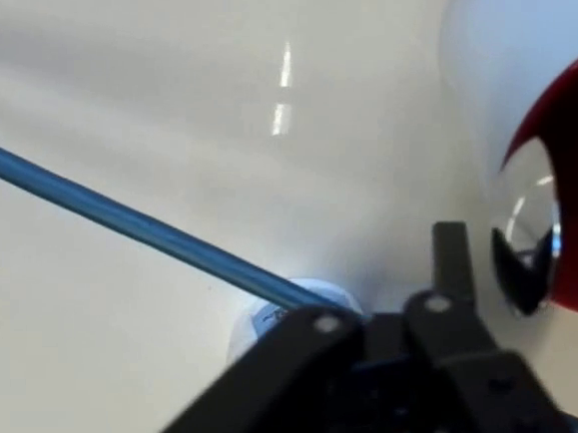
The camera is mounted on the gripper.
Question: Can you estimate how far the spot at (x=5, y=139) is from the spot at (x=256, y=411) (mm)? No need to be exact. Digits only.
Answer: 217

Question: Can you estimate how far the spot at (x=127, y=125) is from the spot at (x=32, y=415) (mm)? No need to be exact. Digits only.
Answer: 157

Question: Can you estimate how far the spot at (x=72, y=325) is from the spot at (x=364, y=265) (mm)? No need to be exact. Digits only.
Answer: 127

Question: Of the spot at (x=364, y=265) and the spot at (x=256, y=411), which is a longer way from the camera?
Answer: spot at (x=364, y=265)

